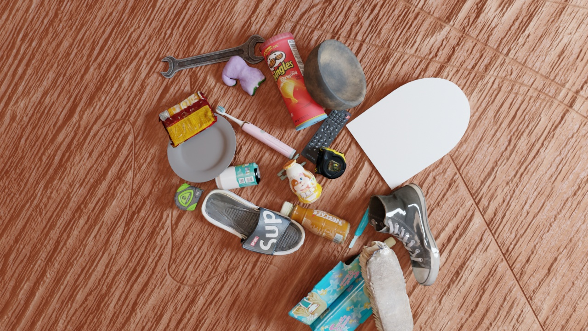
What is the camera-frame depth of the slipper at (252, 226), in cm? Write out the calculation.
Edges: (201, 204), (299, 247)
Actual span across the line of sight ~ 25.8 cm
Span in pixels = sqrt((299 - 201)**2 + (247 - 204)**2) = 107 px
Focal length ~ 420 px
Distance = focal length * actual span / span in pixels = 420 * 25.8 / 107 = 101.3 cm
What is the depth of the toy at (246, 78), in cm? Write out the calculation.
Edges: (225, 65), (258, 87)
Actual span across the line of sight ~ 9.7 cm
Span in pixels = sqrt((258 - 225)**2 + (87 - 65)**2) = 40 px
Distance = focal length * actual span / span in pixels = 420 * 9.7 / 40 = 101.8 cm
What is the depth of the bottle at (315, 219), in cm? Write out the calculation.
Edges: (281, 207), (347, 234)
Actual span across the line of sight ~ 17.1 cm
Span in pixels = sqrt((347 - 281)**2 + (234 - 207)**2) = 71 px
Distance = focal length * actual span / span in pixels = 420 * 17.1 / 71 = 101.2 cm
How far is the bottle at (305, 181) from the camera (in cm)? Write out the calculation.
Edges: (288, 161), (314, 201)
Actual span across the line of sight ~ 11.4 cm
Span in pixels = sqrt((314 - 288)**2 + (201 - 161)**2) = 48 px
Distance = focal length * actual span / span in pixels = 420 * 11.4 / 48 = 99.8 cm
